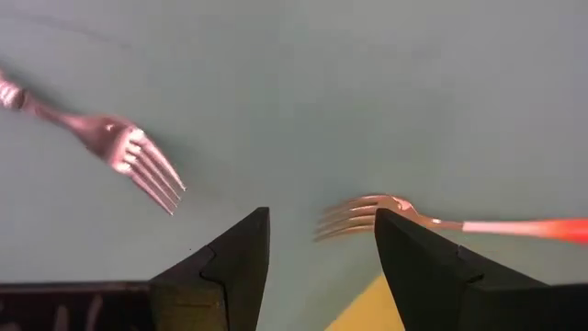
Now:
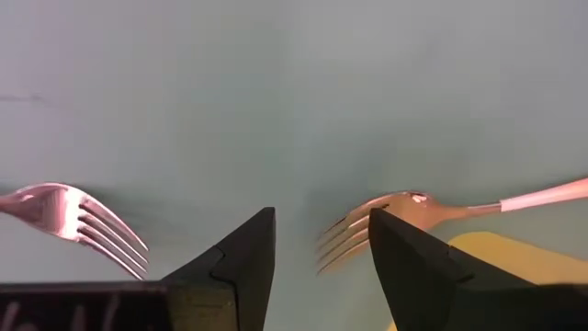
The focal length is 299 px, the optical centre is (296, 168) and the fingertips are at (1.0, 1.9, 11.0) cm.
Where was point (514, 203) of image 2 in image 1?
[475, 226]
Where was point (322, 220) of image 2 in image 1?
[321, 201]
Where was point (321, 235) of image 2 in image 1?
[321, 212]
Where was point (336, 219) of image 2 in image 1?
[333, 204]
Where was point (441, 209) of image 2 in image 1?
[416, 215]
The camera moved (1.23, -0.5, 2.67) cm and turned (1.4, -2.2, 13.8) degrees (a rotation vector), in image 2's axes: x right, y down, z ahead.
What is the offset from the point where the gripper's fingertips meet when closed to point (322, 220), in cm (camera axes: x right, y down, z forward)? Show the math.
In image 1: (321, 201)
Lens distortion: small
Without the rotation = (321, 201) rotated by (-1.4, 2.2, -13.8) degrees = (341, 200)
Parallax in y = 200 − 220 = -20 px
Pixels from centre = 200 − 168 = 32 px
Depth = (focal length × move down − pixels from centre × move ahead) / parallax = (299 × (-0.5) − 32 × 2.67) / (-20) = (-149.5 − 85.44) / (-20) = -234.94 / (-20) = 11.7 cm
Right of the camera = (x − centre x) × depth / focal length = (322 − 296) × 11.7 / 299 = 1.0 cm
Down from the camera = (y − centre y) × depth / focal length = (220 − 168) × 11.7 / 299 = 2.0 cm
From the fingertips = (right, down, depth) − fingertips = (1.0, 2.0, 11.7) − (1.0, 1.9, 11.0) = (0.0, 0.1, 0.7) cm
Would closing now pinch that exact spot? maybe
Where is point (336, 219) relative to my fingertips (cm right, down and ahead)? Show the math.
In image 1: (333, 204)
Lens distortion: small
Without the rotation = (333, 204) rotated by (-1.4, 2.2, -13.8) degrees = (353, 200)
Parallax in y = 200 − 219 = -19 px
Pixels from centre = 200 − 168 = 32 px
Depth = (focal length × move down − pixels from centre × move ahead) / parallax = (299 × (-0.5) − 32 × 2.67) / (-19) = (-149.5 − 85.44) / (-19) = -234.94 / (-19) = 12.4 cm
Right of the camera = (x − centre x) × depth / focal length = (336 − 296) × 12.4 / 299 = 1.7 cm
Down from the camera = (y − centre y) × depth / focal length = (219 − 168) × 12.4 / 299 = 2.1 cm
From the fingertips = (right, down, depth) − fingertips = (1.7, 2.1, 12.4) − (1.0, 1.9, 11.0) = (0.7, 0.2, 1.4) cm
Would closing now pinch that exact spot? maybe
